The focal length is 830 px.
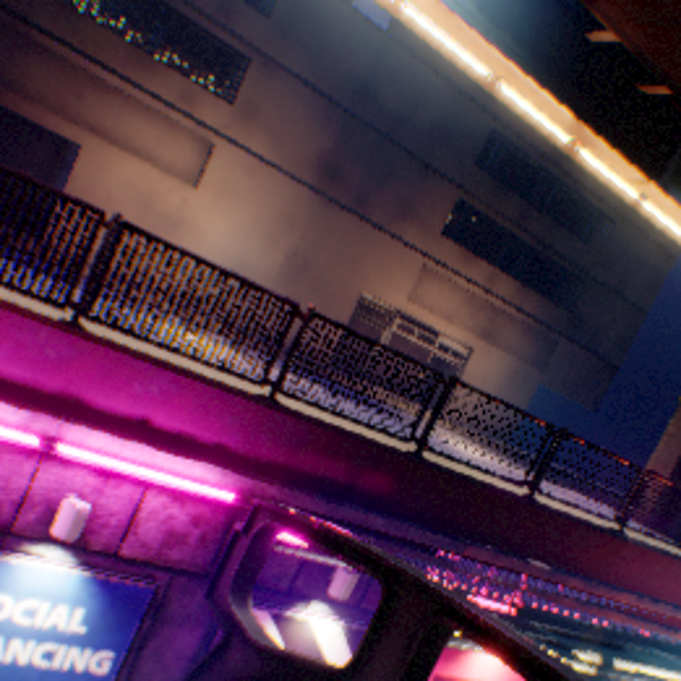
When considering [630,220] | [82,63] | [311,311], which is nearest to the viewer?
[311,311]

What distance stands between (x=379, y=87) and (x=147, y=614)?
25844 millimetres

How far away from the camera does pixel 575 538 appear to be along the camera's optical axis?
13389mm

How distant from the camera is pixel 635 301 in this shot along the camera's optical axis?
40815 mm

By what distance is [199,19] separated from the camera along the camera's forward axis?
2945 cm

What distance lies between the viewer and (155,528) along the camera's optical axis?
33.0 ft

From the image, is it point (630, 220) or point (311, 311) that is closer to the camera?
point (311, 311)

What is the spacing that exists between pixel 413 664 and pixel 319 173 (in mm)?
27166

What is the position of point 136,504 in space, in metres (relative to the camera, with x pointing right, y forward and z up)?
(-2.34, 9.90, -1.99)

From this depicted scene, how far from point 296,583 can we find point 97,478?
310cm

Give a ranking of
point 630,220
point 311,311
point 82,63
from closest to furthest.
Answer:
point 311,311, point 82,63, point 630,220

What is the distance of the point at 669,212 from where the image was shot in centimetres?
1960

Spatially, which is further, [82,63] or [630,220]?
[630,220]

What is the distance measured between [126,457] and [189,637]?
9.18 ft

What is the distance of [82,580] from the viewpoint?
31.9 ft

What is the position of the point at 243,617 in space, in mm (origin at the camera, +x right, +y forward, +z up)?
(-1061, 9096, -3118)

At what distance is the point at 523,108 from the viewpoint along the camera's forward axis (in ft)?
58.0

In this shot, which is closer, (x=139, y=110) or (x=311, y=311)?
(x=311, y=311)

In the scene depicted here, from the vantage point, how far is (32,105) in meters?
28.0

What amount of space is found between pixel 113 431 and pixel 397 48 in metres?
26.0

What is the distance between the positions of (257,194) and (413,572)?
2568 centimetres

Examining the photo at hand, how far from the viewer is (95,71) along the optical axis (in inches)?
1123

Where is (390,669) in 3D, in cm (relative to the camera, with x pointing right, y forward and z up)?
(43, 683, -285)
